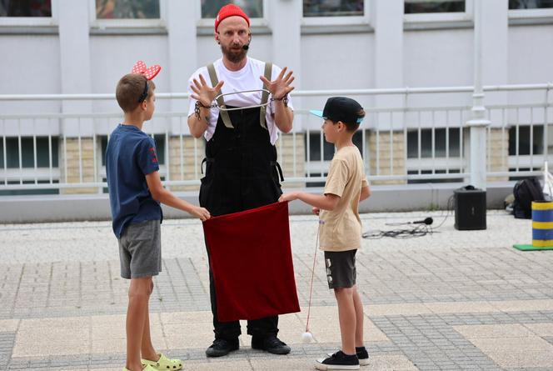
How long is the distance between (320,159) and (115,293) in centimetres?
556

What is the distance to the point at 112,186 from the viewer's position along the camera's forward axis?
5.35m

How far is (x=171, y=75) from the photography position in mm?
14422

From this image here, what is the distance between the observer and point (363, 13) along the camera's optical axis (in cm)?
1503

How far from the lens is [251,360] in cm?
588

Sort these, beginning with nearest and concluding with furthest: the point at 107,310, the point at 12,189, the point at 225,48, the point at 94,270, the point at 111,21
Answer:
1. the point at 225,48
2. the point at 107,310
3. the point at 94,270
4. the point at 12,189
5. the point at 111,21

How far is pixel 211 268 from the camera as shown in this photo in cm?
586

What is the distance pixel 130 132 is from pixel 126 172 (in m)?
0.22

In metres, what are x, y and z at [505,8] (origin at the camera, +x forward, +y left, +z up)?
(14.80, -3.37, 2.60)

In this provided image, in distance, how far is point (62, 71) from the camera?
14250 millimetres

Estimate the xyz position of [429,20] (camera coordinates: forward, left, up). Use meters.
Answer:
(14.94, -2.27, 2.45)

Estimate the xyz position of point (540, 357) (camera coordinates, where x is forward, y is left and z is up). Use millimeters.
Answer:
(5910, -1548, -1008)

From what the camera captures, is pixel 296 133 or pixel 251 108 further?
pixel 296 133

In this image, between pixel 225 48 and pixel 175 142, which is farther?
pixel 175 142

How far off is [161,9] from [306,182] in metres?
3.74

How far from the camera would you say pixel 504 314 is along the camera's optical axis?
23.0ft

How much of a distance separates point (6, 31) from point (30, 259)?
5585mm

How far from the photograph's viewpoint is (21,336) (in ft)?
21.4

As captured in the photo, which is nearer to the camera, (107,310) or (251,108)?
(251,108)

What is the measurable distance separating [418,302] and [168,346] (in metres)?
2.12

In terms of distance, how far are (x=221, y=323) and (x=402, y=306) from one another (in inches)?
70.9

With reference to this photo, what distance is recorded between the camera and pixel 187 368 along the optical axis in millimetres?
5750

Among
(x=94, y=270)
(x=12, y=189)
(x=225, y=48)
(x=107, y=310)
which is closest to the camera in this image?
(x=225, y=48)
